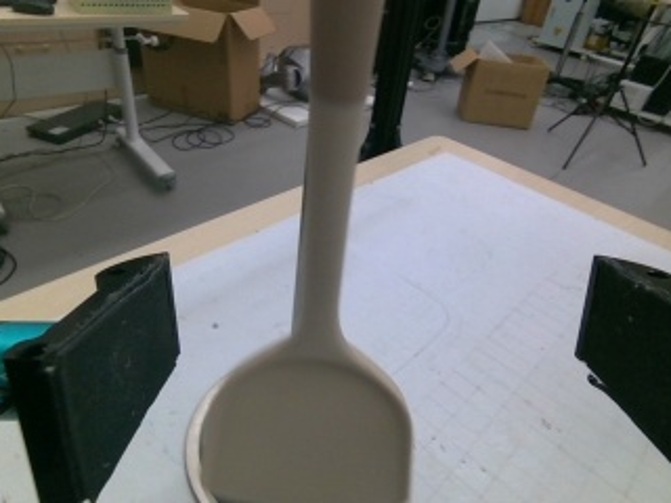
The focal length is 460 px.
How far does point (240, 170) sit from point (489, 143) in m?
1.430

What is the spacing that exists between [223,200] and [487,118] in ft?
5.965

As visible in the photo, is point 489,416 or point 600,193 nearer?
point 489,416

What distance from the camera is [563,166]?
2.407 m

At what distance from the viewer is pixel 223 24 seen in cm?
203.6

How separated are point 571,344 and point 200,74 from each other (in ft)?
7.396

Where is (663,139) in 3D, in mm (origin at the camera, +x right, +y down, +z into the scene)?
(2140, -731, 2960)

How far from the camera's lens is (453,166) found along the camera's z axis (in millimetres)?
726

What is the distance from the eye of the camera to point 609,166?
8.154 feet

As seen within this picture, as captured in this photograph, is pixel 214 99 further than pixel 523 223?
Yes

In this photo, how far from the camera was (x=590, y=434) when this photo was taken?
353mm

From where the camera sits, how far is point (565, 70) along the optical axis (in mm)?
3727

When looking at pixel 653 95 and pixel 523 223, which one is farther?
pixel 653 95

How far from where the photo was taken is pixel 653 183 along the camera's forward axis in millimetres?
2366

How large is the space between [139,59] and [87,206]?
45.61 inches

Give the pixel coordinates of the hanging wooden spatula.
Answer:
(317, 418)

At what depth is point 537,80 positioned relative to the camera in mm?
2622

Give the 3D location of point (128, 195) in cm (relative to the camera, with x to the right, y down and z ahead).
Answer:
(-78.4, -21.1, 171.8)
